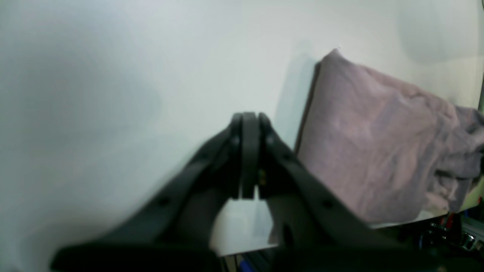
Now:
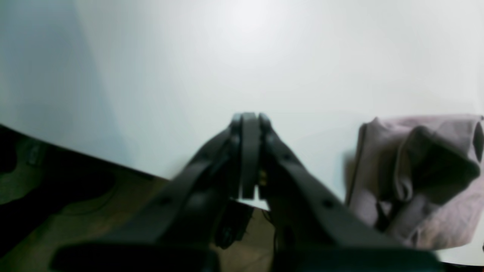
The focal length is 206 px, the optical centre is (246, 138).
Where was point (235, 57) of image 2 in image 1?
out of view
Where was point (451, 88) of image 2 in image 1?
[362, 31]
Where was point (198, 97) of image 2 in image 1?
out of view
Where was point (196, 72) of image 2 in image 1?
out of view
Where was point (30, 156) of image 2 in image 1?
out of view
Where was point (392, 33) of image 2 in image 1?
out of view
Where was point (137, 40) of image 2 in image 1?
out of view
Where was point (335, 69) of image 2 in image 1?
[175, 15]
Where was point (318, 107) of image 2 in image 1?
[161, 89]
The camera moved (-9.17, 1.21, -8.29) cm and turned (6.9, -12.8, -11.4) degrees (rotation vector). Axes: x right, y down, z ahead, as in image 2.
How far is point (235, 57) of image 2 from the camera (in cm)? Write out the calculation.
Match in image 1: out of view, so can't triangulate
Depth by eye ≈ 18.4 cm
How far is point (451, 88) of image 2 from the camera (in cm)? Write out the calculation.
Match in image 1: (362, 31)
Lens distortion: too large to triangulate
Depth by eye ≈ 25.3 cm
